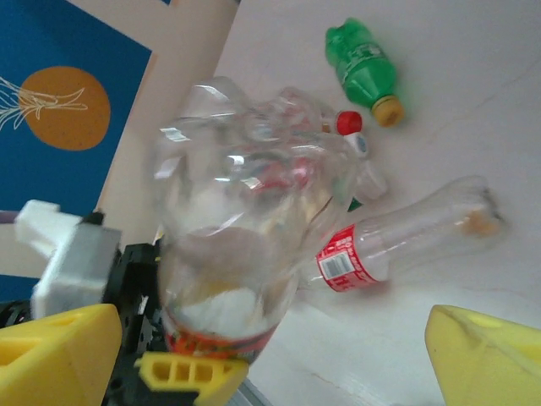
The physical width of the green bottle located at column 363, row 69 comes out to 5.8 cm.
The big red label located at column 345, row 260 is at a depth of 31.4 cm.
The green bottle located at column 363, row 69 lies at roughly 36.4 cm from the camera.
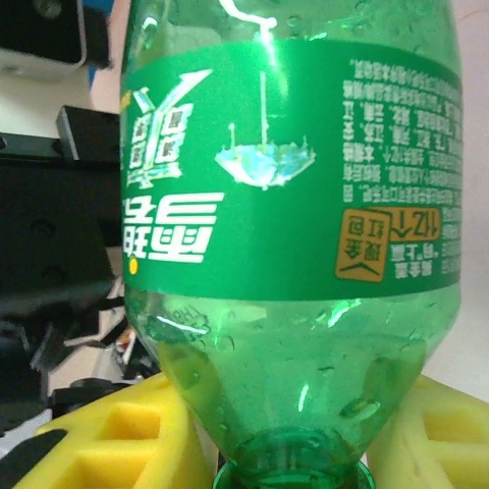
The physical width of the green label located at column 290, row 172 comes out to 3.4 cm.
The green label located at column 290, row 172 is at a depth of 5.2 cm.
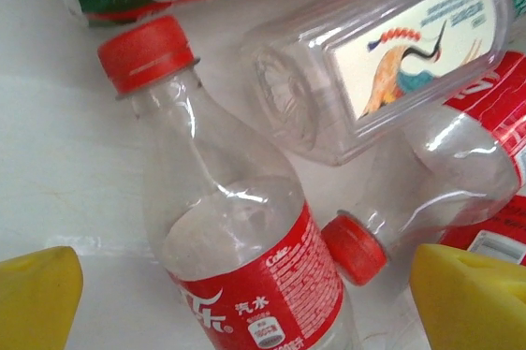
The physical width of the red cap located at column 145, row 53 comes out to 1.8 cm.
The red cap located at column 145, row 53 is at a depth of 11.6 cm.
